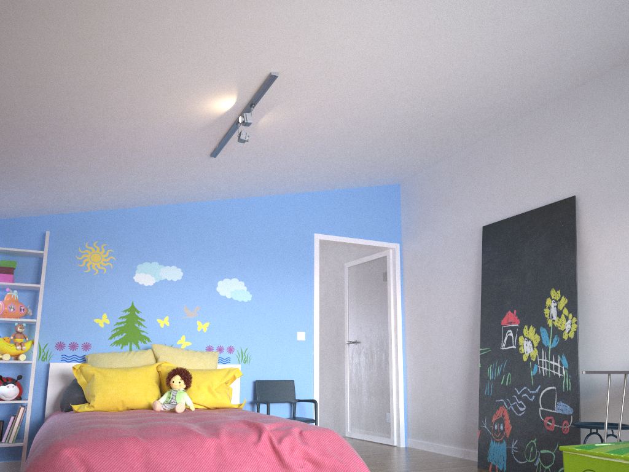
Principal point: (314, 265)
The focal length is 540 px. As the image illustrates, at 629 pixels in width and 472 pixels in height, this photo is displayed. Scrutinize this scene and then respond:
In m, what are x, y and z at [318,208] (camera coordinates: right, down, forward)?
(0.04, -0.60, 5.61)

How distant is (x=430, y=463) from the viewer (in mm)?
4558

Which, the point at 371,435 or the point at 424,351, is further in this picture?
the point at 371,435

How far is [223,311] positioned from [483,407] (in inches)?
94.0

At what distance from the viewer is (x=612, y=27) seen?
3098 mm

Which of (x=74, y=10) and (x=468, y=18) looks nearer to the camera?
(x=74, y=10)

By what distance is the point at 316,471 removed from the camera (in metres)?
2.78

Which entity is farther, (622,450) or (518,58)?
(518,58)

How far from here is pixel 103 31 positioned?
2.14m

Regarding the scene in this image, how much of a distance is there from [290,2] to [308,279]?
135 inches

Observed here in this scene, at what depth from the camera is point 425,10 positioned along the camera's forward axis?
2.49 m

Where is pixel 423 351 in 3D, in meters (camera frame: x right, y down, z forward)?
(1.10, 0.86, 5.47)

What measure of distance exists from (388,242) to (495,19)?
334 cm

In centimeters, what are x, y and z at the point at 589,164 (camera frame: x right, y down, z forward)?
(197, -73, 391)

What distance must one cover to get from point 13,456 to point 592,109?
4987 millimetres

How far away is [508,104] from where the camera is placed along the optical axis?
4.10 metres

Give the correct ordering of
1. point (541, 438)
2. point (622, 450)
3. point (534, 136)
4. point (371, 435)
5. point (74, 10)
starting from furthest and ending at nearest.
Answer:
point (371, 435) → point (534, 136) → point (541, 438) → point (622, 450) → point (74, 10)

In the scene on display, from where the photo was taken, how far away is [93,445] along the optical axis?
2.48 metres

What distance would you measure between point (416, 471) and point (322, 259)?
405 centimetres

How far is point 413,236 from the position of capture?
5.80 meters

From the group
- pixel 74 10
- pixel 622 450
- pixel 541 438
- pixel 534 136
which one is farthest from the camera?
pixel 534 136

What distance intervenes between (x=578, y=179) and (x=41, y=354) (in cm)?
431

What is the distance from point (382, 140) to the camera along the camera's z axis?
14.2 feet
